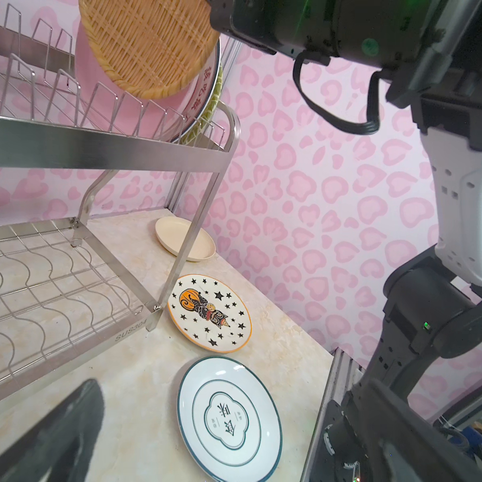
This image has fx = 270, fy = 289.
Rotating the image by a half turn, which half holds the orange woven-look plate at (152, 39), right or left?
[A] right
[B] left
A

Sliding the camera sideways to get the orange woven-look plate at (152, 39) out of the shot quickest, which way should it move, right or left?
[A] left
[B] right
B

